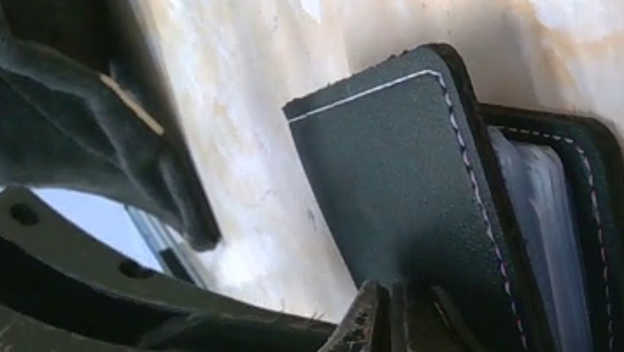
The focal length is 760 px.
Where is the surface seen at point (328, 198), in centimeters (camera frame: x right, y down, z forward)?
(0.4, 0.5, 15.9)

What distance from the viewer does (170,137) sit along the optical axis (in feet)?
1.325

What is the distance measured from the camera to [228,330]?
204 millimetres

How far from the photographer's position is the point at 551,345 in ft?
0.367

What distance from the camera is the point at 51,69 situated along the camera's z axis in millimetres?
392

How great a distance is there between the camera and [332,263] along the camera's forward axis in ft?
0.771

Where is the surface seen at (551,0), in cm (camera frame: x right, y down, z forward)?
(3.2, -2.4, 9.9)

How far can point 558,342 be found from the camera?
0.114 meters

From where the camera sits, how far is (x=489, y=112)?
11.8 cm

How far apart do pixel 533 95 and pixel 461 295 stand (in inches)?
1.40

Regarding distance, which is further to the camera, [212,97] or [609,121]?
[212,97]

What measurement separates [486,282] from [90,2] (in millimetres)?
374

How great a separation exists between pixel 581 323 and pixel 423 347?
0.026m

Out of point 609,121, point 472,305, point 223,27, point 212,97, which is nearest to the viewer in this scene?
point 609,121

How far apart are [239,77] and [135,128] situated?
0.554 feet

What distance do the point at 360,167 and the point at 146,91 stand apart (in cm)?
29.8

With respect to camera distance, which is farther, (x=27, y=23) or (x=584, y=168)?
(x=27, y=23)

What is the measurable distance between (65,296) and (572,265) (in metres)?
0.144

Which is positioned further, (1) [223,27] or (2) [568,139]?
(1) [223,27]

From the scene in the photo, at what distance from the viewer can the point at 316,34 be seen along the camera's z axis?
0.580 ft

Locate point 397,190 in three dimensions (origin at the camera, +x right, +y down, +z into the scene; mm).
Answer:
(15, 2, 131)

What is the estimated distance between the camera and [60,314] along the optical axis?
0.687 feet

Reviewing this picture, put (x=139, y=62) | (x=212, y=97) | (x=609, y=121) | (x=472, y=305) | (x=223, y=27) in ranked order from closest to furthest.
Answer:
(x=609, y=121) < (x=472, y=305) < (x=223, y=27) < (x=212, y=97) < (x=139, y=62)
